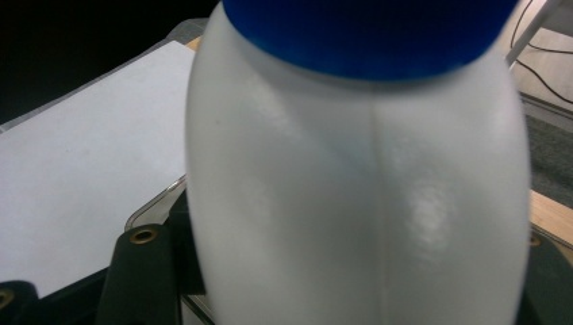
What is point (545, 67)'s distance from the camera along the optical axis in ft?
4.609

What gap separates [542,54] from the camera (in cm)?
146.1

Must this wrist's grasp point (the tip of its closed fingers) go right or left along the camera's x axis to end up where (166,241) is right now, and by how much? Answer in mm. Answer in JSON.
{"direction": "left", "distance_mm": 38}

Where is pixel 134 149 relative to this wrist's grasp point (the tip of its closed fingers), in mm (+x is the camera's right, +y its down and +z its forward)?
(-160, -19, 180)

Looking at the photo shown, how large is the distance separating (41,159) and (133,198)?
0.360ft

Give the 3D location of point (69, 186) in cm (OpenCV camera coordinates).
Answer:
(-19.7, 2.2, 26.6)

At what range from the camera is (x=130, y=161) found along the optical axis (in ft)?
0.928

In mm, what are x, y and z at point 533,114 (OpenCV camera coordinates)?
(1031, -198, 1216)

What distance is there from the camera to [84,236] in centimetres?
23.9

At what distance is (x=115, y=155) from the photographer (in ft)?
0.941

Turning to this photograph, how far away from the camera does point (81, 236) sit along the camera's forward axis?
23.9 cm

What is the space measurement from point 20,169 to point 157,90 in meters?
0.152

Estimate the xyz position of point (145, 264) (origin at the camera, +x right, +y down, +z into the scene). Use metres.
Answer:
(-0.030, 0.022, 0.063)

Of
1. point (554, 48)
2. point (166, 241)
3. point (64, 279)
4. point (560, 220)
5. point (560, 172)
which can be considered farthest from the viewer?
point (554, 48)

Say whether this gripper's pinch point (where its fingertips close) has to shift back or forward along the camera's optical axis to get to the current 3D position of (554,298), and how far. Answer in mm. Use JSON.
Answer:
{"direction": "back", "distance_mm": 58}

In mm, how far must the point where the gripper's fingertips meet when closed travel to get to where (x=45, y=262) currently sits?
237

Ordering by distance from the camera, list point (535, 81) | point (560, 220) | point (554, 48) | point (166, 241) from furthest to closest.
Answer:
1. point (554, 48)
2. point (535, 81)
3. point (560, 220)
4. point (166, 241)

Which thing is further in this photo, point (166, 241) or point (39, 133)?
point (39, 133)

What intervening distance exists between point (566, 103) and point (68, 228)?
1752 millimetres

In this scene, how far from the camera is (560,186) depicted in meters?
1.021

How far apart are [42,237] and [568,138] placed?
5.211 ft

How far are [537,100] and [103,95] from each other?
160.9cm

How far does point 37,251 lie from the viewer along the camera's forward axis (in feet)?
0.757

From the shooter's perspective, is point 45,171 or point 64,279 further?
point 45,171

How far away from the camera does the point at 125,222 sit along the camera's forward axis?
246 mm

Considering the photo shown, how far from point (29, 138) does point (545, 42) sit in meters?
2.109
